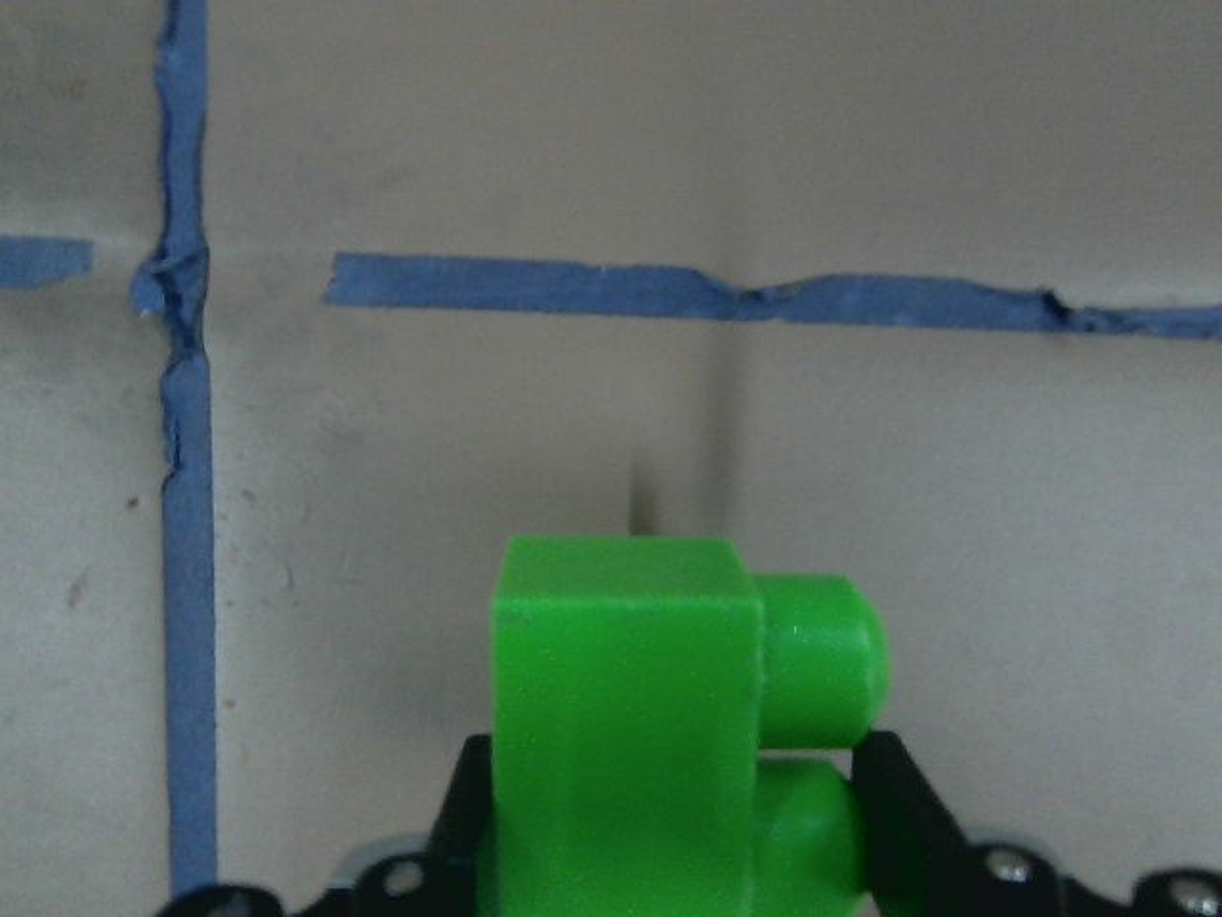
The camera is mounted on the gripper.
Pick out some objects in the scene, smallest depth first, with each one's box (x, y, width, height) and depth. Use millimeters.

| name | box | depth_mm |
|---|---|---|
| blue tape strip | [0, 235, 94, 53] | 174 |
| blue tape strip | [132, 0, 86, 894] | 175 |
| blue tape strip | [327, 252, 895, 88] | 176 |

